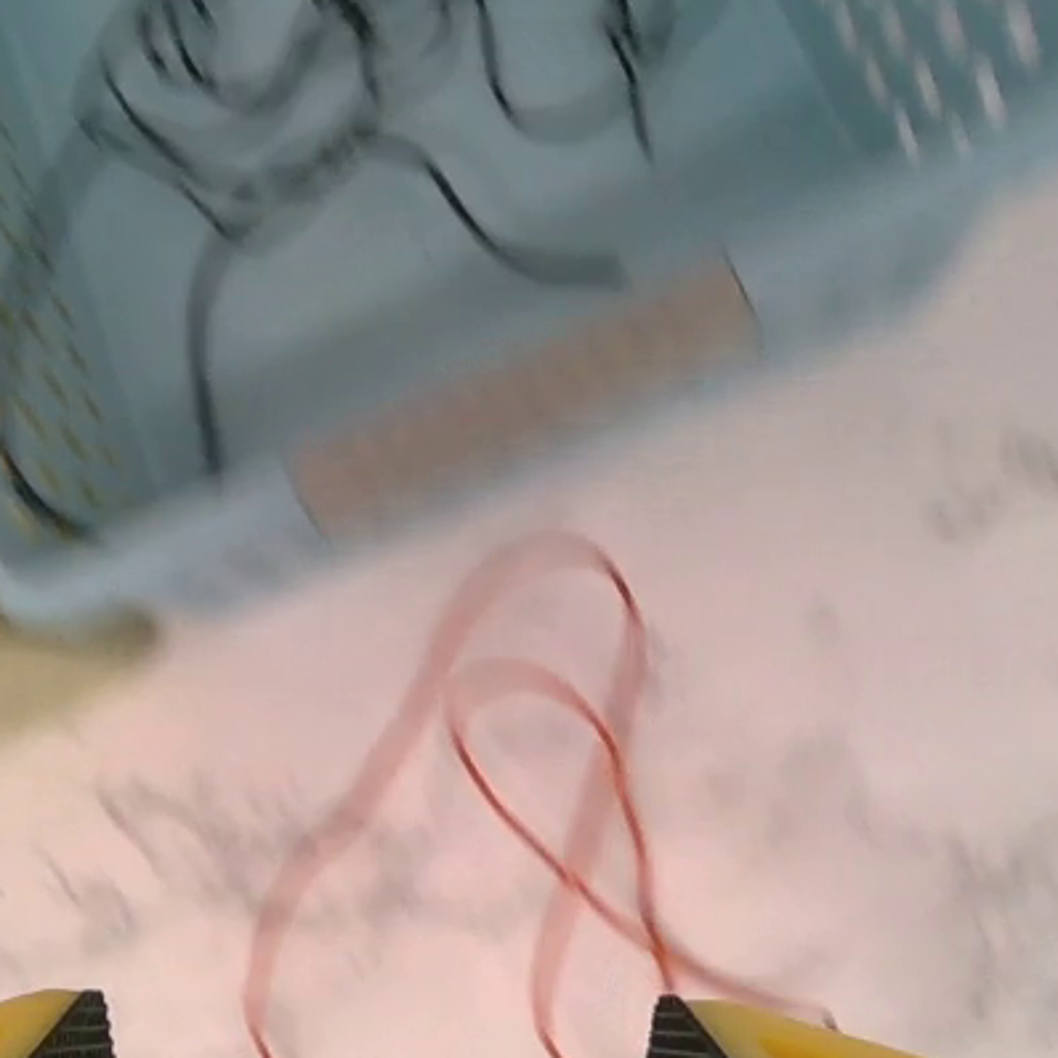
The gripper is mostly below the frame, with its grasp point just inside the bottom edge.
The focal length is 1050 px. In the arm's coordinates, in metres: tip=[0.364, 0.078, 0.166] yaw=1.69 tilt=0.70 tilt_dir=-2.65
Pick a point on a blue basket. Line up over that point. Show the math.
Blue basket: pixel (833, 136)
Where the gripper would land: (580, 922)
Gap right in the image ≈ 0.065 m
Gap up in the image ≈ 0.178 m
Image right, in the arm's axes = (cos(yaw), sin(yaw)) = (cos(1.69), sin(1.69)) = (-0.119, 0.993)
Image up, in the arm's axes = (-sin(yaw), cos(yaw)) = (-0.993, -0.119)
Move = gap right * image right + gap up * image up = 0.065 * (-0.119, 0.993) + 0.178 * (-0.993, -0.119) = (-0.184, 0.043) m
New position = tip + move = (0.364, 0.078) + (-0.184, 0.043) = (0.180, 0.121) m
Distance to move = sqrt((-0.184)^2 + 0.043^2) = 0.189 m
Lined up before moving (within 0.02 m)? 0.189 >= 0.02, so no
